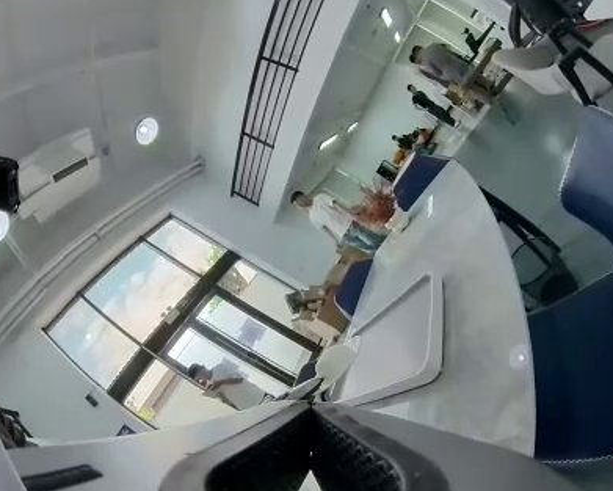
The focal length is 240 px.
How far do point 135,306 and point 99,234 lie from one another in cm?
147.1

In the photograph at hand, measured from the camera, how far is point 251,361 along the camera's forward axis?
3.592 meters

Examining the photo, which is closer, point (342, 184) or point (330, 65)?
point (330, 65)

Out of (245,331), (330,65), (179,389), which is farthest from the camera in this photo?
(245,331)

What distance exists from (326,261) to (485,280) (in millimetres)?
4823

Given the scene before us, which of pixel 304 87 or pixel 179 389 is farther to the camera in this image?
pixel 304 87

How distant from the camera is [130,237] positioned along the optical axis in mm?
4056

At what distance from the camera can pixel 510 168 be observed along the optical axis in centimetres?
164.3

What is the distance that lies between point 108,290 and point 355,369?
4585mm

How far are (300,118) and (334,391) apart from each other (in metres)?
4.281

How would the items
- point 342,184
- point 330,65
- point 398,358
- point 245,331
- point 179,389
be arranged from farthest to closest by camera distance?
point 342,184
point 245,331
point 330,65
point 179,389
point 398,358

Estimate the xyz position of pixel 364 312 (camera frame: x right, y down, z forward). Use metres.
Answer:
(0.231, 0.263, 0.896)

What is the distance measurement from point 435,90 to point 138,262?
21.636 ft

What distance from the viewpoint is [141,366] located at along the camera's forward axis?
2.875 meters

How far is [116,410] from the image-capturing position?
2.244m

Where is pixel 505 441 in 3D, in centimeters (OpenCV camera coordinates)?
(20.9, 19.4, 14.8)

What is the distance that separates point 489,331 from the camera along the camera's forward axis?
0.276 m

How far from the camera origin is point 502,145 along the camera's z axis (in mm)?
1930

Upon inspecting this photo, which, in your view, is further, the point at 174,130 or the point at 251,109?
the point at 174,130

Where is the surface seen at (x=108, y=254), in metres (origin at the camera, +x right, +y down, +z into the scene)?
(-3.585, 0.048, 3.639)

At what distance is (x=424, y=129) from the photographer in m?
4.722

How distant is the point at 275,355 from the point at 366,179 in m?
4.749

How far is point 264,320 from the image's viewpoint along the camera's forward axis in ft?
13.594
